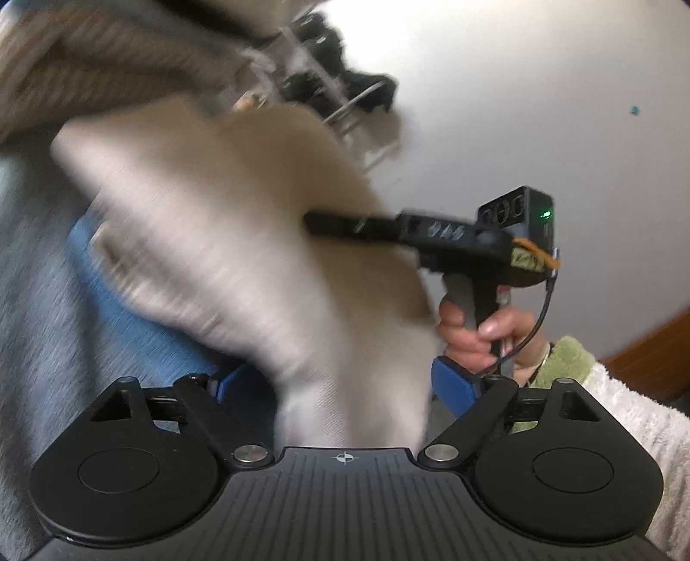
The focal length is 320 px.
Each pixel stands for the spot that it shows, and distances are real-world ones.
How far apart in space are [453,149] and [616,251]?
862 millimetres

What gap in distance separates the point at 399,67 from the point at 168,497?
51.55 inches

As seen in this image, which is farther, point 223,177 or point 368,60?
point 368,60

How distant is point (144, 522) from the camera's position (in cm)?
3.6

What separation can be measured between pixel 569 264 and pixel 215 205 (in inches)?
57.28

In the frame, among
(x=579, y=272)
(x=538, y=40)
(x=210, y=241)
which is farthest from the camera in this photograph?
(x=579, y=272)

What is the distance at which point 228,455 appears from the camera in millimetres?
60

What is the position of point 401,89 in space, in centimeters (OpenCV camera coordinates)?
(20.8, -73.6, 104.8)

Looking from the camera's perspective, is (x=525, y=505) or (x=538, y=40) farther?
(x=538, y=40)

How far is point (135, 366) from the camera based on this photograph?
131 millimetres

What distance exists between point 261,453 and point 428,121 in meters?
1.26

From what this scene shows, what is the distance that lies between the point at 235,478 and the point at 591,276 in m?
1.56

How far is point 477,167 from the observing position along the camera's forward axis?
1122mm

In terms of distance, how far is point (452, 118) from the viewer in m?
1.05

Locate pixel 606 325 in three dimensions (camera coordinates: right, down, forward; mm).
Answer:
(1285, 197, 1212)

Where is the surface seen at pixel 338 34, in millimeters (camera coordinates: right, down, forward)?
(-30, -935, 945)

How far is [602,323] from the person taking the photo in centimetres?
121.6

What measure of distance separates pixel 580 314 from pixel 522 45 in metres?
1.20

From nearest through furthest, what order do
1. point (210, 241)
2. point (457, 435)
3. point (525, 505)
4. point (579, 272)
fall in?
point (525, 505) → point (457, 435) → point (210, 241) → point (579, 272)

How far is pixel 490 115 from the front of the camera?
39.69 inches

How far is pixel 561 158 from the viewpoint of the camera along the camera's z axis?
0.99 metres

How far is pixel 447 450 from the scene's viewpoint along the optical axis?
0.205 feet

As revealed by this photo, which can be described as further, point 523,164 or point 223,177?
point 523,164
